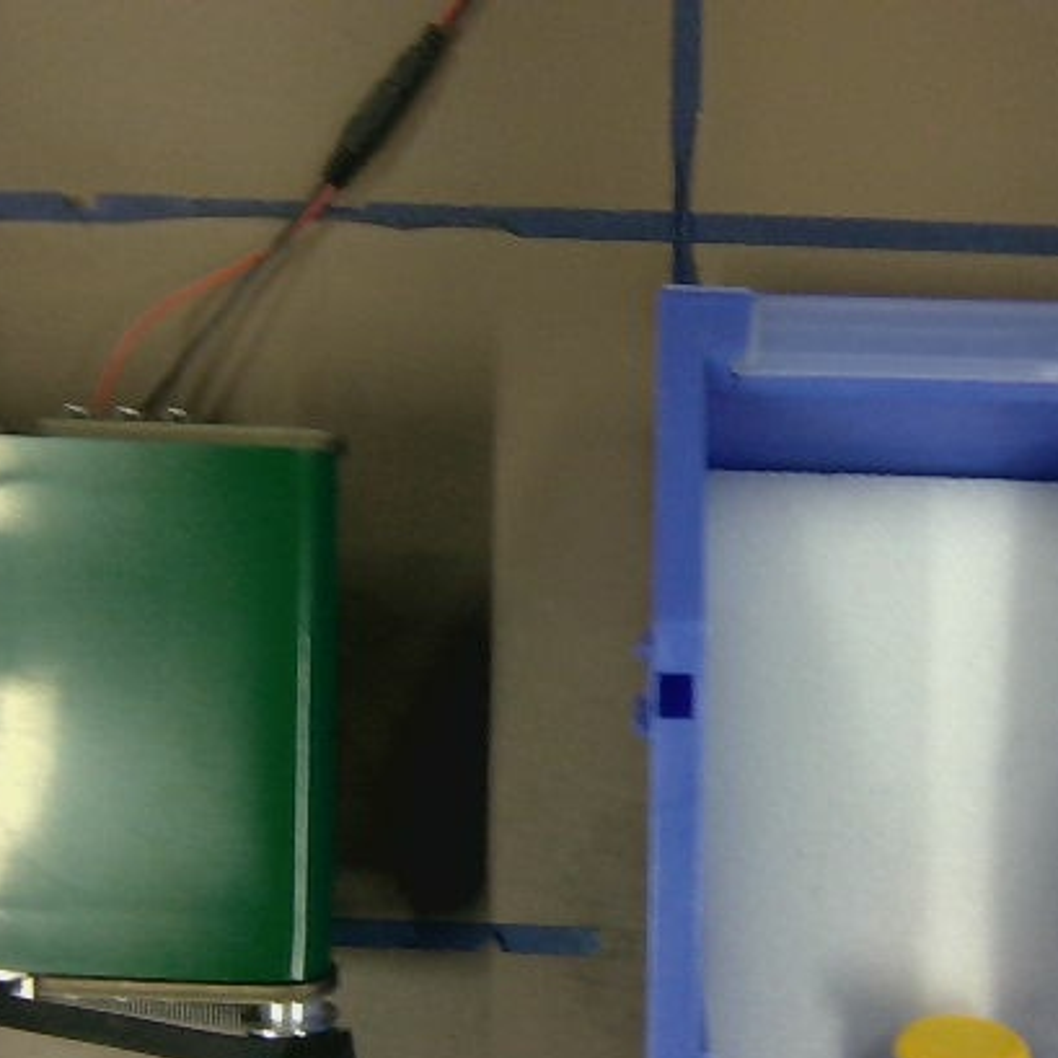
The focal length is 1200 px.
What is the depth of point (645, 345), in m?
0.40
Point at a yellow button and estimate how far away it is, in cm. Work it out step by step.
Position in the image: (958, 1054)
Endpoints: (896, 1056), (1030, 1056)
Apparent size = 1030 − 896 = 134 px
Physical size ≈ 3.9 cm
Depth = focal length × physical size / apparent size = 1200 × 3.9 / 134 = 34.9 cm
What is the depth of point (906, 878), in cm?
37.4
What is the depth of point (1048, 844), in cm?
37.3
